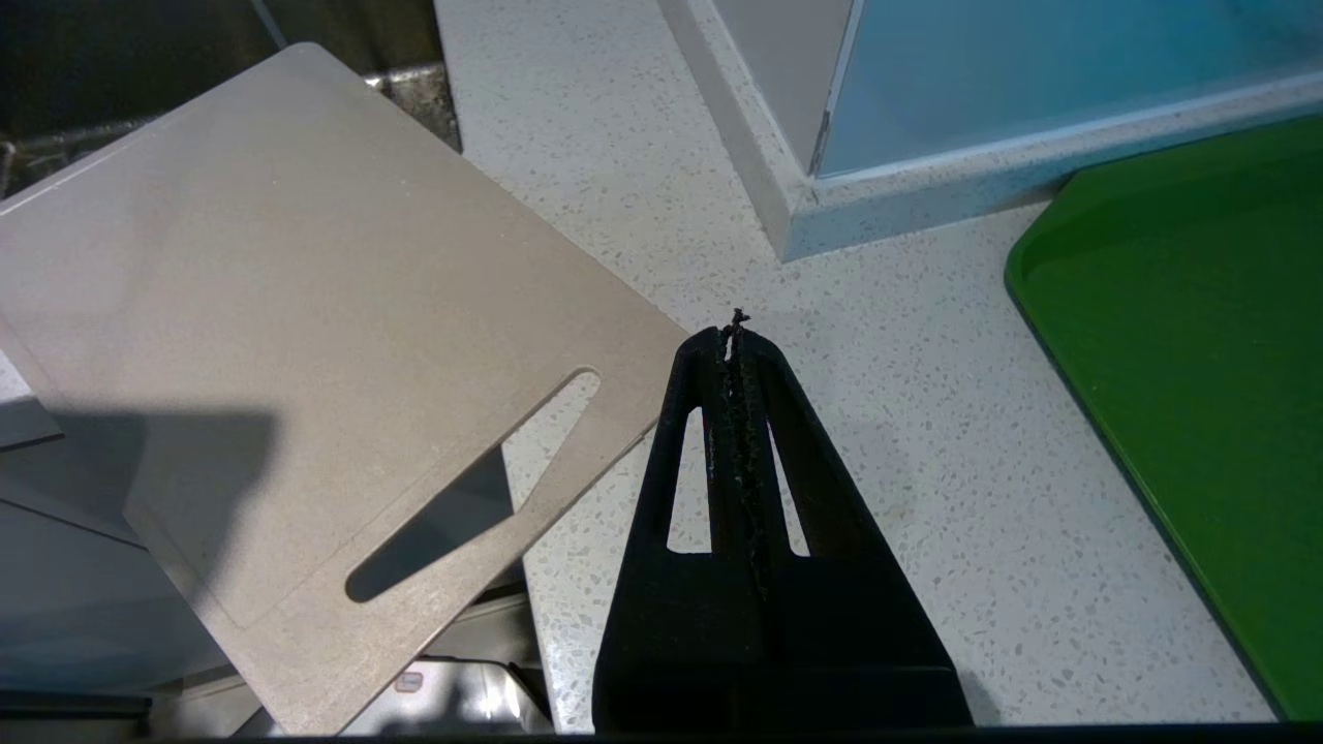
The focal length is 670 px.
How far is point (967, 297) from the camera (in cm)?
36.1
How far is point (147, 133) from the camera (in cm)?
41.1
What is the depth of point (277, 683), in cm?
26.8
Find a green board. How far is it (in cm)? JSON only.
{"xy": [1190, 361], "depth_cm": 34.1}
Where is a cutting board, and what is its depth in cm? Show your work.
Pixel: (311, 340)
Edges: (125, 511), (477, 170)
Size in pixels = √((477 − 125)² + (511 − 170)²) = 490 px
Physical size ≈ 24.8 cm
Depth = focal length × physical size / size in pixels = 670 × 24.8 / 490 = 33.9 cm
